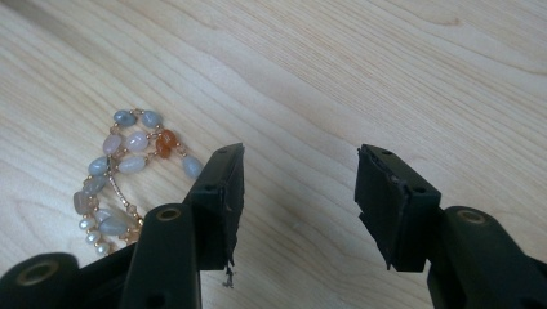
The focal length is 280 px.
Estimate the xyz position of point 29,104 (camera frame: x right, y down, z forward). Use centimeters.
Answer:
(-12.2, -2.5, 13.9)

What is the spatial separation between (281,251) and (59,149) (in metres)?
0.118

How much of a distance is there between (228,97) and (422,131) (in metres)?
0.109

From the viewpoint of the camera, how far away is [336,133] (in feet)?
0.497

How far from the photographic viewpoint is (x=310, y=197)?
0.142m

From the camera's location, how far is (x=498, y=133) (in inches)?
6.34

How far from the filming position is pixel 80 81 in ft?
0.474

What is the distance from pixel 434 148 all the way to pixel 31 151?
20.6 centimetres

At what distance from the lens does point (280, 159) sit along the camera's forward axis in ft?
0.476

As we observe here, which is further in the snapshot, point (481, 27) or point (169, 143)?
point (481, 27)

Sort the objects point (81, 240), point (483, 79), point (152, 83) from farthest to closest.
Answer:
1. point (483, 79)
2. point (152, 83)
3. point (81, 240)

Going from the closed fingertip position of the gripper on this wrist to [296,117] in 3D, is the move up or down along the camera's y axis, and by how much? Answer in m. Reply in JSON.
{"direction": "up", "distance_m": 0.026}

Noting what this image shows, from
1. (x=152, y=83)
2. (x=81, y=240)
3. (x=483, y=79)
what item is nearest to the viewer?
(x=81, y=240)

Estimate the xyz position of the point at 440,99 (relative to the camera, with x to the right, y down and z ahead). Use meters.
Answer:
(0.098, -0.032, 0.163)

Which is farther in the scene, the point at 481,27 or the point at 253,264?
the point at 481,27

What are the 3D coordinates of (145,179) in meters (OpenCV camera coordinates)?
(-0.062, 0.012, 0.135)

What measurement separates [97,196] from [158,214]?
0.081m

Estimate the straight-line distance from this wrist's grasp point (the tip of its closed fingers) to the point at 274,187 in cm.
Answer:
3.2

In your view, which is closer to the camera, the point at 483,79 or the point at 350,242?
the point at 350,242

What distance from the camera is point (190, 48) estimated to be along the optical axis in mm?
155

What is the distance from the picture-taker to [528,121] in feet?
0.541

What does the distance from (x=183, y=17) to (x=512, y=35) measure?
0.676 feet

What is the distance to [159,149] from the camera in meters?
0.136

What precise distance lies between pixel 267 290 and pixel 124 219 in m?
0.074

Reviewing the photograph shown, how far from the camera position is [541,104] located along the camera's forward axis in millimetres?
168

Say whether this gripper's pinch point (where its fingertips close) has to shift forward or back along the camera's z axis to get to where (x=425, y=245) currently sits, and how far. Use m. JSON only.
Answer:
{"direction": "back", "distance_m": 0.039}

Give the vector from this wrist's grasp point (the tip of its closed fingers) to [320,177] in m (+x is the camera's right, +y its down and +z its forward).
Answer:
(0.016, 0.005, 0.032)
